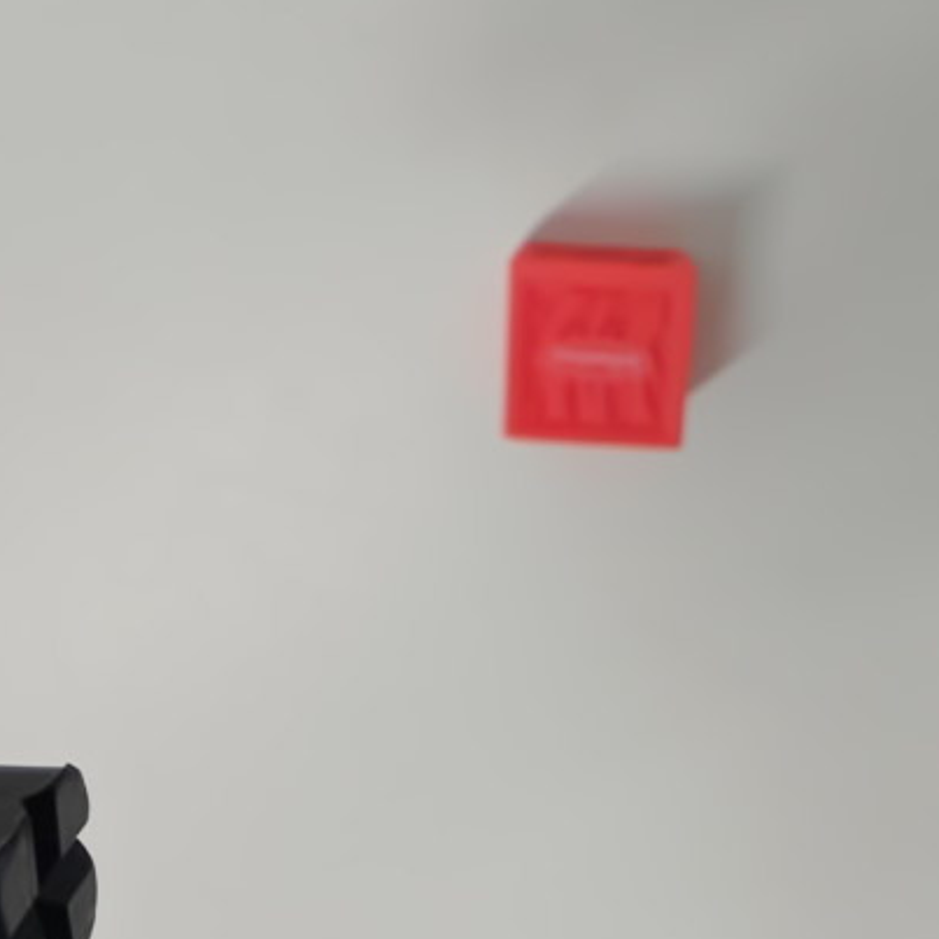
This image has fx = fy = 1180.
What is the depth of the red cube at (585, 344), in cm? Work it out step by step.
True size ≈ 5.2 cm
Opposite edges: (510, 340), (689, 350)
Size in pixels = √((689 - 510)² + (350 - 340)²) = 179 px
Distance = focal length · true size / size in pixels = 1180 · 5.2 / 179 = 34.3 cm
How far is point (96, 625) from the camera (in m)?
0.422
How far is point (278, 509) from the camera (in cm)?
40.8
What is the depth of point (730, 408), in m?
0.397
